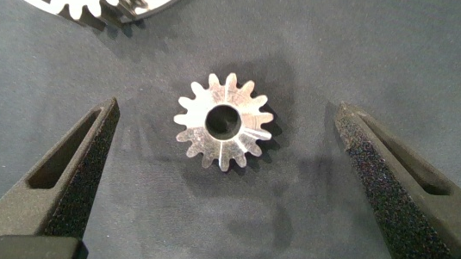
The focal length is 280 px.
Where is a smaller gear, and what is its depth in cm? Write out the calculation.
Location: (232, 107)
Edges: (179, 124), (271, 120)
Size in pixels = sqrt((271 - 179)^2 + (124 - 120)^2) = 92 px
True size: about 3.8 cm
Depth = focal length * true size / size in pixels = 280 * 3.8 / 92 = 11.6 cm
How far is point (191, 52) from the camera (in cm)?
14.1
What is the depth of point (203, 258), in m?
0.153
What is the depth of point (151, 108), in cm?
14.5
